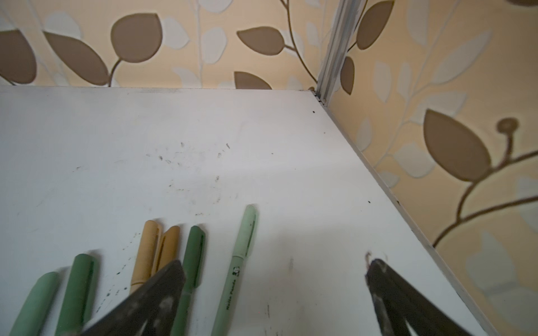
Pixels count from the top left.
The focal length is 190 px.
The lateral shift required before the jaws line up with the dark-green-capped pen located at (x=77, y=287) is 6.5 inches to the left.
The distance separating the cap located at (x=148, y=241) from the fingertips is 6.2 inches.
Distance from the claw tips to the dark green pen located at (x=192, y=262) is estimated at 4.7 inches.
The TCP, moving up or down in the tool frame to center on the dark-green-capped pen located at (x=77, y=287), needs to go 2.8 inches down.
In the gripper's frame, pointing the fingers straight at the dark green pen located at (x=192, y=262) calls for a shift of 3.0 inches to the left and 2.8 inches down.
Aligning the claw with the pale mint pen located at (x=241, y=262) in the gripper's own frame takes 1.3 inches to the left and 3.1 inches down.
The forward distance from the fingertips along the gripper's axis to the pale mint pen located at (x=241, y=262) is 2.5 inches.
